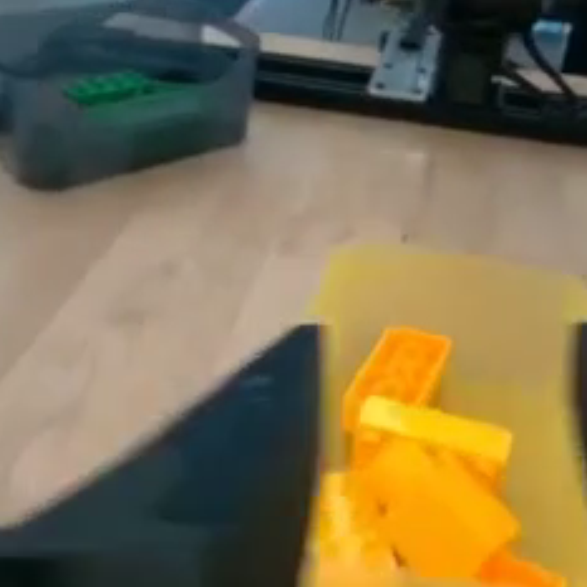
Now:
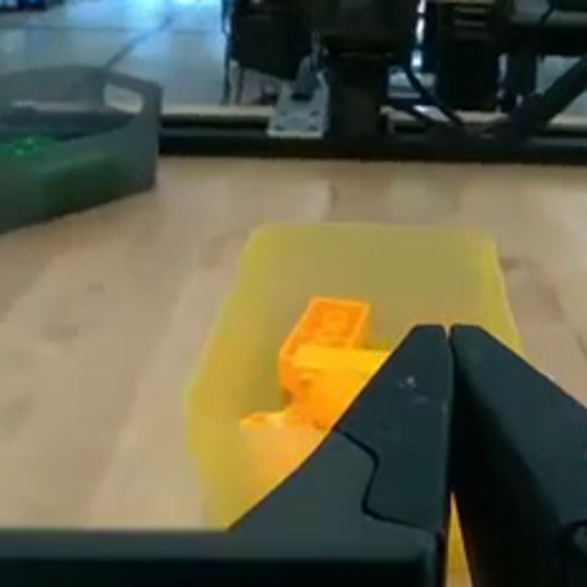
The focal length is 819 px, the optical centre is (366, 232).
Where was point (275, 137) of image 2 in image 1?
[375, 96]
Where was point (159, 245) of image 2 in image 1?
[240, 218]
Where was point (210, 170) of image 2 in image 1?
[303, 124]
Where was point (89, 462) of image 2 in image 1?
hidden
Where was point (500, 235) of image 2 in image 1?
out of view
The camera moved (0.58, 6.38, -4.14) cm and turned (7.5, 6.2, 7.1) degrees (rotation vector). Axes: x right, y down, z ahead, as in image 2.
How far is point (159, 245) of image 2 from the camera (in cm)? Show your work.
In image 1: (240, 218)
Lens distortion: small
With the camera's turn undone = (240, 218) rotated by (-7.5, -6.2, -7.1) degrees = (152, 348)
Parallax in y = 348 − 245 = 103 px
Pixels from centre = 348 − 232 = 116 px
Depth = (focal length × move down − pixels from centre × move ahead) / parallax = (819 × 6.38 − 116 × (-4.14)) / 103 = (5225.22 − (-480.24)) / 103 = 5705.46 / 103 = 55.4 cm
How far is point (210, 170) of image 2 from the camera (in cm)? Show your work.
In image 1: (303, 124)
Lens distortion: small
With the camera's turn undone = (303, 124) rotated by (-7.5, -6.2, -7.1) degrees = (207, 245)
Parallax in y = 245 − 170 = 75 px
Pixels from centre = 245 − 232 = 13 px
Depth = (focal length × move down − pixels from centre × move ahead) / parallax = (819 × 6.38 − 13 × (-4.14)) / 75 = (5225.22 − (-53.82)) / 75 = 5279.04 / 75 = 70.4 cm
